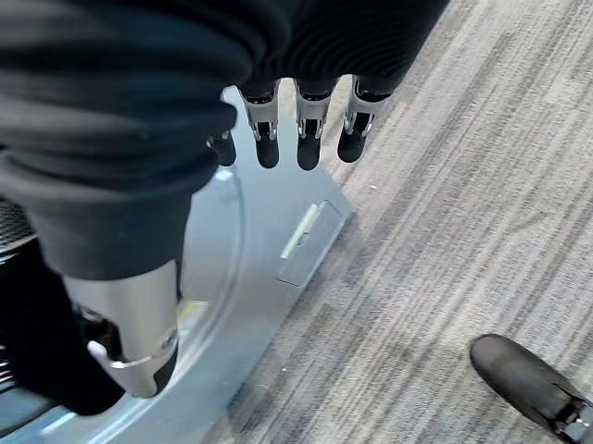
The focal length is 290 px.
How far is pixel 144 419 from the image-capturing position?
1.117 feet

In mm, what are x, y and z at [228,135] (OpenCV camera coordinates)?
(-29, -54, 158)

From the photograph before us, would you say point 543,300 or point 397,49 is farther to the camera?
point 543,300

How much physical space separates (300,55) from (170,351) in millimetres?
94

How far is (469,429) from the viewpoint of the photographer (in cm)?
38.5

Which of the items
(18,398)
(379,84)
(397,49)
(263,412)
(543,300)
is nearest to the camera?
(397,49)

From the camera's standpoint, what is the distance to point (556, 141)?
429mm

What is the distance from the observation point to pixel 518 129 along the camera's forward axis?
453mm

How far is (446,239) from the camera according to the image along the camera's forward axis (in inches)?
17.75

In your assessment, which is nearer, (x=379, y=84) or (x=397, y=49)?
(x=397, y=49)

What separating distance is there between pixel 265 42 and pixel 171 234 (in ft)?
0.150

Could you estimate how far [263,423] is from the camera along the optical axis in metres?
0.493

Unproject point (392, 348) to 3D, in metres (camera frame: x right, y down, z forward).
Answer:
(0.166, 0.170, 0.443)

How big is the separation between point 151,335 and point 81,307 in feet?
0.060

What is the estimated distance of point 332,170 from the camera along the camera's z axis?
1.842 ft

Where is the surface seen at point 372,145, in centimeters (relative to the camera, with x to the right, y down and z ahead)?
(16.7, -16.6, 54.0)

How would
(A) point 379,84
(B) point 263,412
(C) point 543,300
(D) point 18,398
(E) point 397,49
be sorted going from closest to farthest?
(E) point 397,49 → (A) point 379,84 → (D) point 18,398 → (C) point 543,300 → (B) point 263,412

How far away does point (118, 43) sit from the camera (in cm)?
4.1

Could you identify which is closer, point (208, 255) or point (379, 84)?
point (379, 84)

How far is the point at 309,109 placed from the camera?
141 mm

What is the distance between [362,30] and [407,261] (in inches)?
17.28

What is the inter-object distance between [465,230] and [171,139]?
49.0 centimetres

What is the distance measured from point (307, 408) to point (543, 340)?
0.341 m
